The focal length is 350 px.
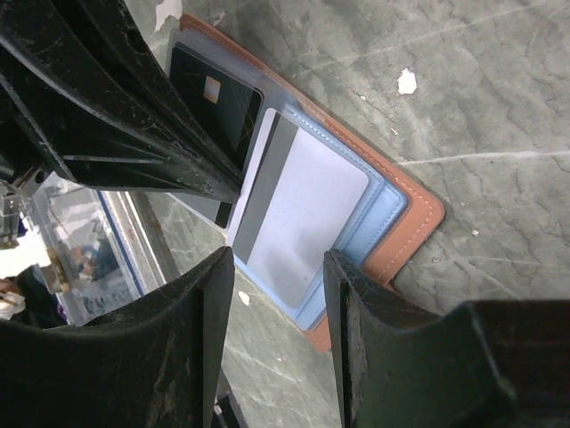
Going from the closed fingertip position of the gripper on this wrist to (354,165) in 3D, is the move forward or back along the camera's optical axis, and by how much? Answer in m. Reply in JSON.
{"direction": "back", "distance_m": 0.019}

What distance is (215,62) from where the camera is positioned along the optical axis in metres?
0.162

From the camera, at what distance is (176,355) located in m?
0.079

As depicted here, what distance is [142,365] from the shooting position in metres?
0.060

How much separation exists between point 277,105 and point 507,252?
0.101 meters

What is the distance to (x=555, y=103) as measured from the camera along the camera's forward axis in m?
0.093

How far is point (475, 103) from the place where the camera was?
10.6 cm

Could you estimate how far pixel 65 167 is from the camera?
156 mm

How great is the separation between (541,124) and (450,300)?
0.066m

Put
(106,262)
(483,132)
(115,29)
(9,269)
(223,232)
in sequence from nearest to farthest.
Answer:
(483,132)
(115,29)
(223,232)
(106,262)
(9,269)

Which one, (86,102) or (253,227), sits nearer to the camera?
(86,102)

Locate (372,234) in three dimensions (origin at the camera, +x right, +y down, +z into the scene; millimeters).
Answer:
(31, 9, 135)

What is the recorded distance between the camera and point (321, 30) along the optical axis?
0.443 ft

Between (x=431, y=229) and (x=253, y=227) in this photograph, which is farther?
(x=253, y=227)

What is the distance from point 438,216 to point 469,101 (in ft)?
0.126

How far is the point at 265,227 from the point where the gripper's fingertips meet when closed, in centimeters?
2.5

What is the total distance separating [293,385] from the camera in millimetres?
213

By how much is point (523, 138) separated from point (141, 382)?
113 mm

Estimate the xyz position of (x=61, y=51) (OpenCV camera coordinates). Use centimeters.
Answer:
(-7.6, -5.2, 11.3)

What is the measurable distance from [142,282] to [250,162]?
0.762 feet

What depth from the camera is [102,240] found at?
392 mm

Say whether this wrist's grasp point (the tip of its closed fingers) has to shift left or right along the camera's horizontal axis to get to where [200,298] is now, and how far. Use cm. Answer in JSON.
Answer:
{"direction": "left", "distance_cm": 2.3}

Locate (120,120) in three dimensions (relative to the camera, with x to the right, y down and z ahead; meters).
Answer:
(-0.064, -0.034, 0.131)

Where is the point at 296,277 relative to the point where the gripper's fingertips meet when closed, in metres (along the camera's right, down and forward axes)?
(0.005, 0.015, 0.018)

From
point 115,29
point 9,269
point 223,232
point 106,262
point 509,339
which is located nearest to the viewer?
point 509,339

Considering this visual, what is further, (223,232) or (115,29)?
(223,232)

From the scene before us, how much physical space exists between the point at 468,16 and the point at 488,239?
0.224 ft
